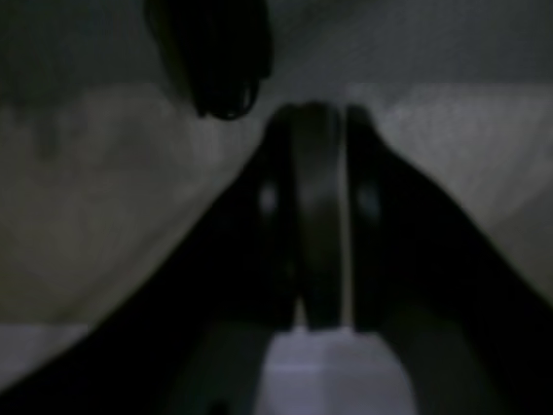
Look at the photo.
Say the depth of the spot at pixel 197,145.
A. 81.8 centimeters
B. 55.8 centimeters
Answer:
A
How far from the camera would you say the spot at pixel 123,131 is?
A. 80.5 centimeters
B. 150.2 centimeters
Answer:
A
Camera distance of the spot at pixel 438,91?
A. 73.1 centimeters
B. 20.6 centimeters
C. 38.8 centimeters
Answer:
A
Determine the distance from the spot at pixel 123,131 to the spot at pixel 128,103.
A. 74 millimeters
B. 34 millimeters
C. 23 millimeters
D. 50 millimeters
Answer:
D
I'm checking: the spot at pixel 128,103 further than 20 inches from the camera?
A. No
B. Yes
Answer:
B
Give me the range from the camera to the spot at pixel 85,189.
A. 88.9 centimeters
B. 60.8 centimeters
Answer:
A
